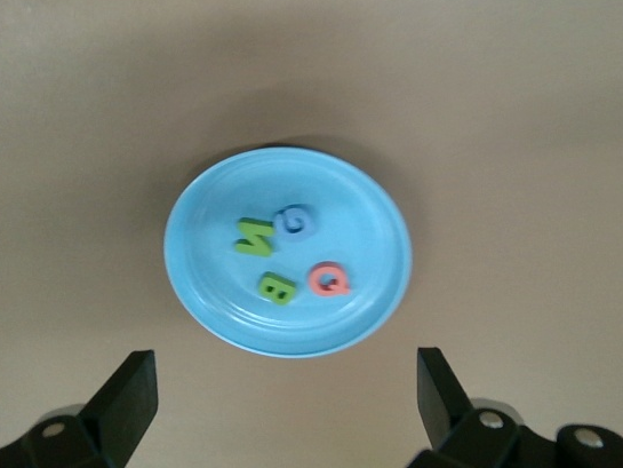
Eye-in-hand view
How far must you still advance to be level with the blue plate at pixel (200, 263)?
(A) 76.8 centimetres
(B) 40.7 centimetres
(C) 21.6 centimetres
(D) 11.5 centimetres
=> C
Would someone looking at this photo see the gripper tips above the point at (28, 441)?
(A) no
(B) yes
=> B
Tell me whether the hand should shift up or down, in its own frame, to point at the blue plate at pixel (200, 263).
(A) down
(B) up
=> A
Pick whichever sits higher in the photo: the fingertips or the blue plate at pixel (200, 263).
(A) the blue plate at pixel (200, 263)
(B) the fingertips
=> A
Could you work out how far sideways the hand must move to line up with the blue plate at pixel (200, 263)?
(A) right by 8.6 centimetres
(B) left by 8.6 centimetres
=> B
